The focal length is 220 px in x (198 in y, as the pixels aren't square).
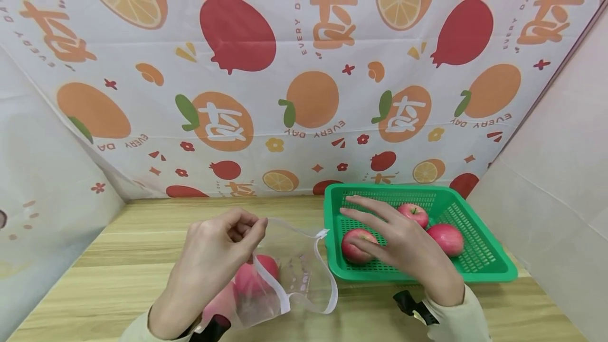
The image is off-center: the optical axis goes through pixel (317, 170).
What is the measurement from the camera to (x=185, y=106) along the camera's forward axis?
43.6cm

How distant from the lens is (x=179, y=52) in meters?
0.38

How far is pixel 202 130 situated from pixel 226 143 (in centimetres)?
5.5

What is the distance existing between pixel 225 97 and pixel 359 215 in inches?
13.84

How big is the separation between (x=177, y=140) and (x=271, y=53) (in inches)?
11.63

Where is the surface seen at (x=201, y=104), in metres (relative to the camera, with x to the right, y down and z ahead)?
(-0.229, -0.145, 0.442)

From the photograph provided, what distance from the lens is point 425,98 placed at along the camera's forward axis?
512 millimetres

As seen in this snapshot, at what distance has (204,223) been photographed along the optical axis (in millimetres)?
231

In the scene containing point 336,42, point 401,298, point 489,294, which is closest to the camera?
point 401,298

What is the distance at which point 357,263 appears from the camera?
0.50m

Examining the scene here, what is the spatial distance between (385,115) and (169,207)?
634mm

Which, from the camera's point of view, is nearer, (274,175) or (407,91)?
(407,91)

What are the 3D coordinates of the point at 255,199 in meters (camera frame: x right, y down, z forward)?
(-0.184, 0.096, 0.659)

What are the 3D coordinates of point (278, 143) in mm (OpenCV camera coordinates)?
(-93, -70, 523)

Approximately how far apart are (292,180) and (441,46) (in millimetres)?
468

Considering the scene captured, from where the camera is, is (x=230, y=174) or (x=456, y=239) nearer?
(x=456, y=239)

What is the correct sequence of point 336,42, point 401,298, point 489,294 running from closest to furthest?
point 401,298
point 336,42
point 489,294

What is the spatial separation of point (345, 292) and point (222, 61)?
53.5 centimetres

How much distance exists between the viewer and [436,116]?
55.3 centimetres

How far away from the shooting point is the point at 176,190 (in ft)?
2.03

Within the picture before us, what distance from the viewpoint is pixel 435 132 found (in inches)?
22.92

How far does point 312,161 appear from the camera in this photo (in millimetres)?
581
